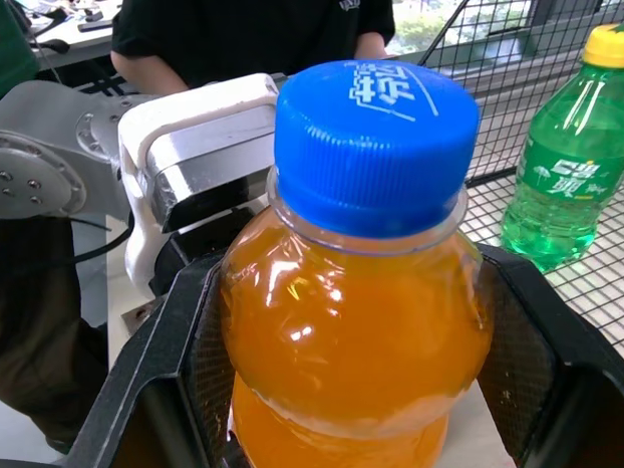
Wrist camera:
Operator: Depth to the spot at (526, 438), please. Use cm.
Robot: 6.7 cm from the camera.
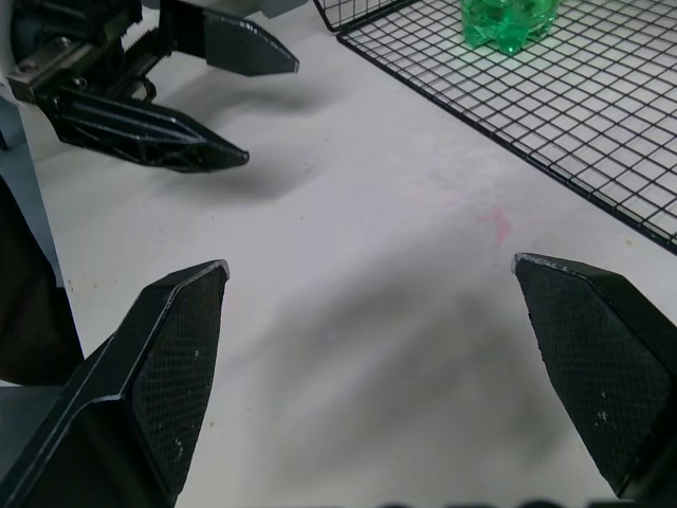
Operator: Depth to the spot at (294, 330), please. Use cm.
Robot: 17.1 cm from the camera.
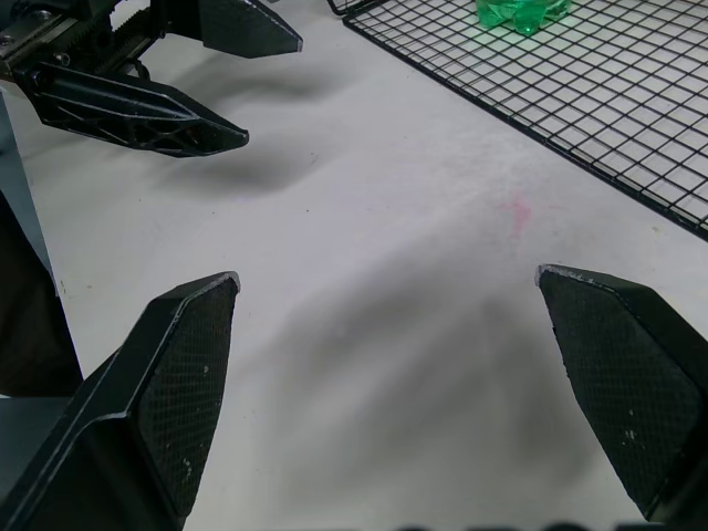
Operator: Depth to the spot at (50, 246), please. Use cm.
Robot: 22.2 cm from the camera.
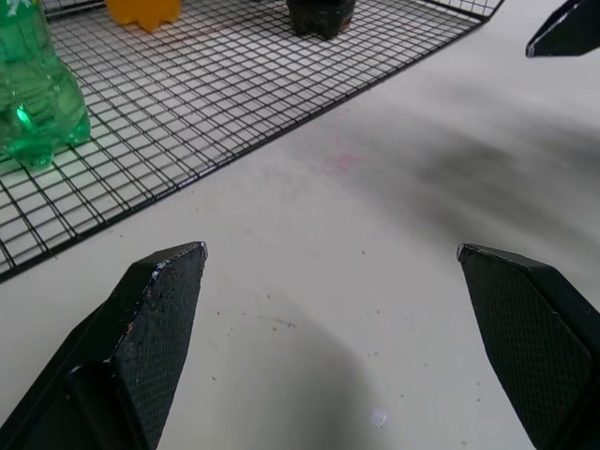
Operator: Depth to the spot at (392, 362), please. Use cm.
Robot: 13.1 cm from the camera.
